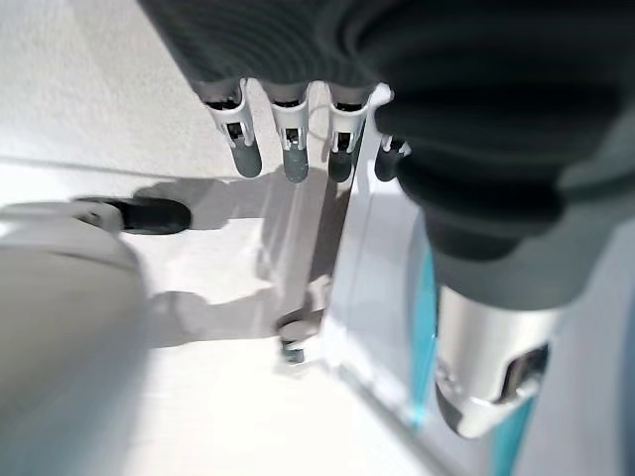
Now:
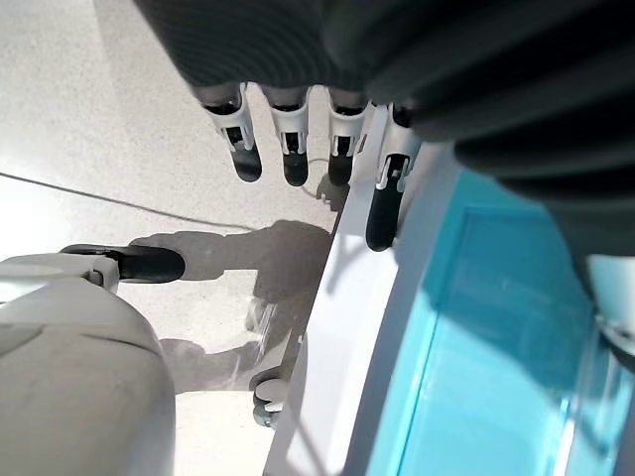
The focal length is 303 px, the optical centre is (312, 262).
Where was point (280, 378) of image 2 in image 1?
[303, 319]
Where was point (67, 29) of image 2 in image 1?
out of view
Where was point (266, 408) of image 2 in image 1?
[289, 347]
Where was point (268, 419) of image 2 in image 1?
[292, 358]
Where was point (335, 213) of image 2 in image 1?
hidden
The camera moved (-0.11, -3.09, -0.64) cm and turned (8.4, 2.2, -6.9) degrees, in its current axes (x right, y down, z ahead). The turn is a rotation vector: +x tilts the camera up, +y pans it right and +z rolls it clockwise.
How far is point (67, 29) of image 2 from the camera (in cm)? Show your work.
Same point in image 1: out of view, so can't triangulate
Estimated depth ≈ 52.1 cm
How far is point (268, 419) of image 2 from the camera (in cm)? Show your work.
Same point in image 1: (292, 358)
Lens distortion: small
With the camera's turn undone = (292, 358) rotated by (-8.4, -2.2, 6.9) degrees = (264, 406)
Parallax in y = 406 - 419 = -13 px
Pixels from centre = 406 - 262 = 144 px
Depth = (focal length · move down - pixels from centre · move ahead) / parallax = (303 · (-3.09) - 144 · (-0.64)) / (-13) = (-936.27 - (-92.16)) / (-13) = -844.11 / (-13) = 64.9 cm
